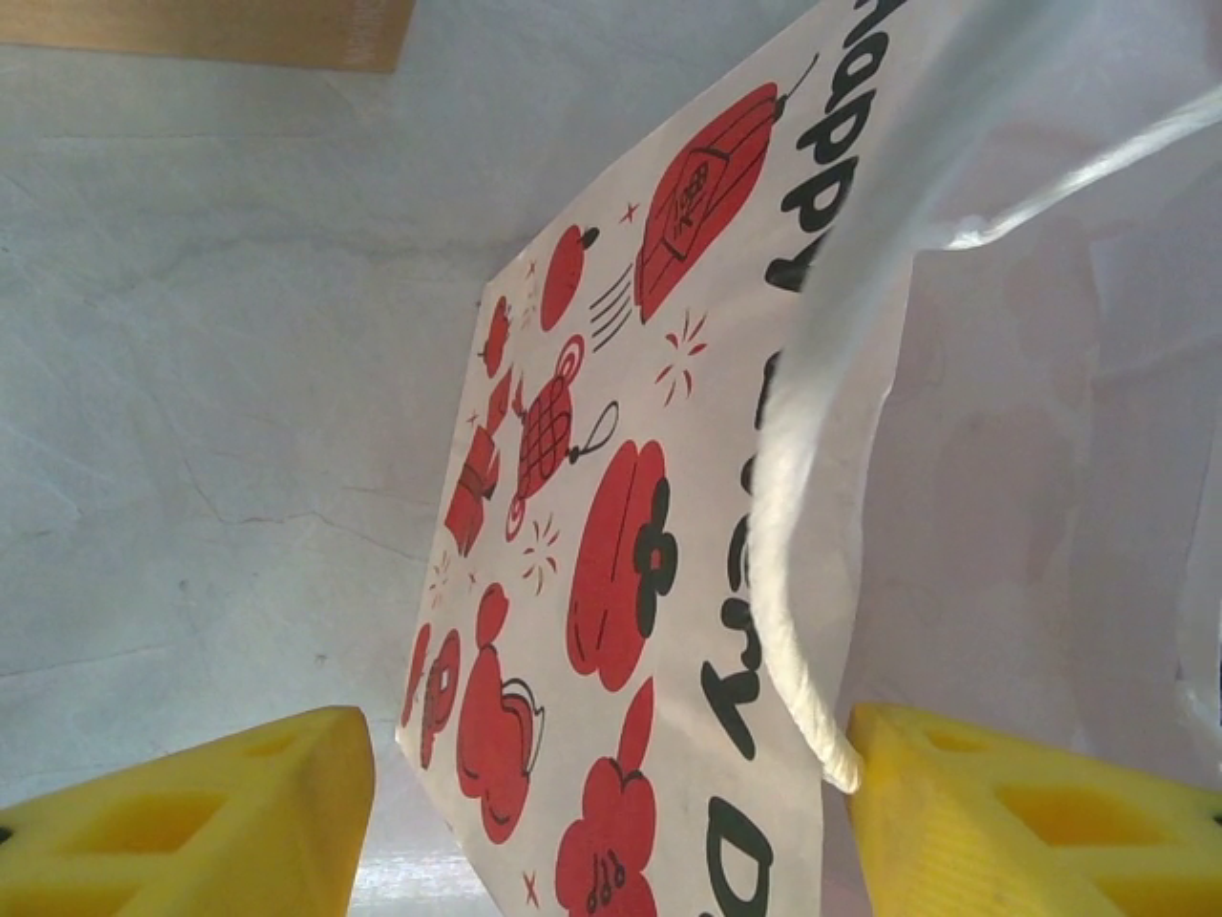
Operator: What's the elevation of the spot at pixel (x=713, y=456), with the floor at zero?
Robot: It's 22.1 centimeters up.
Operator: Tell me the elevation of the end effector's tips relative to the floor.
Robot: The tips are 24.9 centimeters up.
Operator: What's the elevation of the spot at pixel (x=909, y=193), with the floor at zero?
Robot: It's 26.1 centimeters up.
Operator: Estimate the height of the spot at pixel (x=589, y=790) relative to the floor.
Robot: It's 19.5 centimeters up.
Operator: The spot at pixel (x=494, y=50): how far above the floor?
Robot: Its height is 0.0 centimeters.
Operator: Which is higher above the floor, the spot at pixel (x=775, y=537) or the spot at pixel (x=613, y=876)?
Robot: It's the spot at pixel (x=775, y=537).
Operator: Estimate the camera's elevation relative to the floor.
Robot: The camera is at 33.6 centimeters.
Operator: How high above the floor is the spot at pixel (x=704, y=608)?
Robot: It's 22.6 centimeters up.
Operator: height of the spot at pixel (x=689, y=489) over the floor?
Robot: Its height is 21.5 centimeters.
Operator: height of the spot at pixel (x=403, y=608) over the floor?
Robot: Its height is 0.0 centimeters.
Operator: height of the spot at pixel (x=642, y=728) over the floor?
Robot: It's 21.1 centimeters up.
